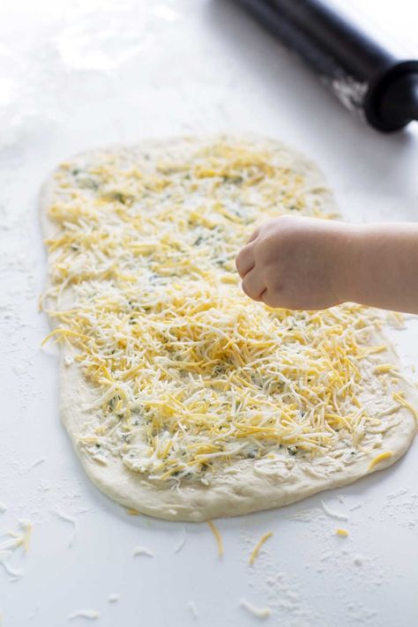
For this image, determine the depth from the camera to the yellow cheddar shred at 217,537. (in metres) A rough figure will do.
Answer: 0.67 m
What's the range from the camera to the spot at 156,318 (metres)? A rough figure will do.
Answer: 0.76 m
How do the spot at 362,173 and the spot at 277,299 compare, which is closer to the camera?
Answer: the spot at 277,299
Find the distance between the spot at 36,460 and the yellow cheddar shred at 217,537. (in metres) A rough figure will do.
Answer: 0.12 m
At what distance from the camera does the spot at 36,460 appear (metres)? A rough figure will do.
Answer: 0.71 m
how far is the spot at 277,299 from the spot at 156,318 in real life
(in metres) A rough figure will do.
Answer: 0.10 m
